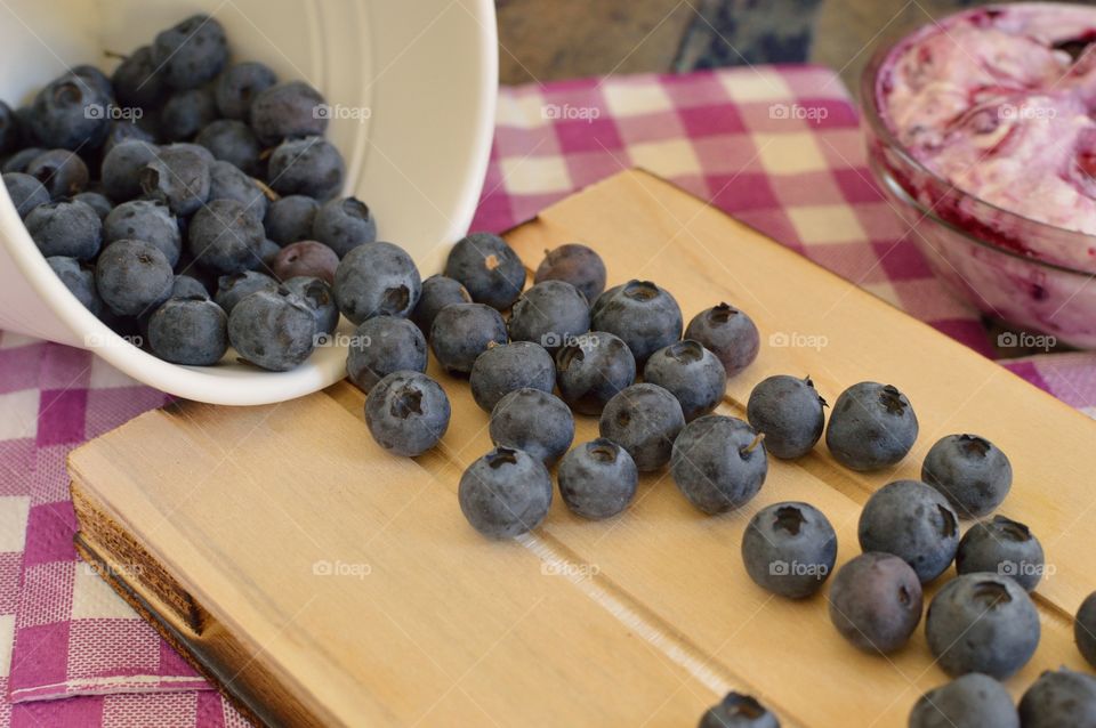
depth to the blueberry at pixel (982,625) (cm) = 23.4
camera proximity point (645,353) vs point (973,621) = point (973,621)
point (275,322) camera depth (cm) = 27.8
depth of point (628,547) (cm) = 26.3
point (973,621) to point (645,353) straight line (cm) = 8.2
